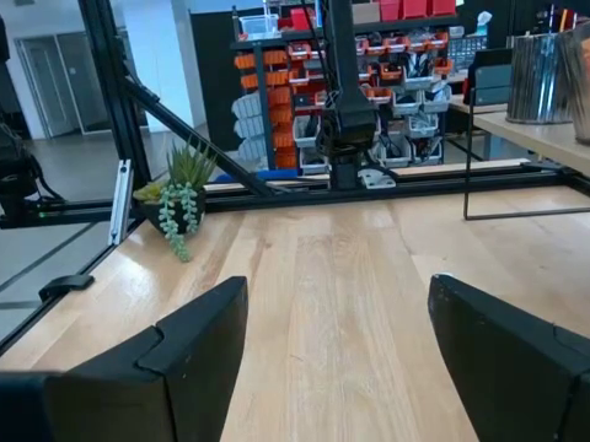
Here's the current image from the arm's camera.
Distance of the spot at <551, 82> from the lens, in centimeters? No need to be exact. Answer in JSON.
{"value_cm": 41}
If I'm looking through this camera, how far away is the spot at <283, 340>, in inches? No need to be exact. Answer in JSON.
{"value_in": 14}
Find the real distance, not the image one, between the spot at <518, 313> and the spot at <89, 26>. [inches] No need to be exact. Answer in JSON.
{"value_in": 27}
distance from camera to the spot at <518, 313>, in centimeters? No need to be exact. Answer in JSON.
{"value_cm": 8}
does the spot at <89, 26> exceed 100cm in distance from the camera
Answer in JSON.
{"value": false}
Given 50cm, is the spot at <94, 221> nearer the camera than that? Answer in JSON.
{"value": false}
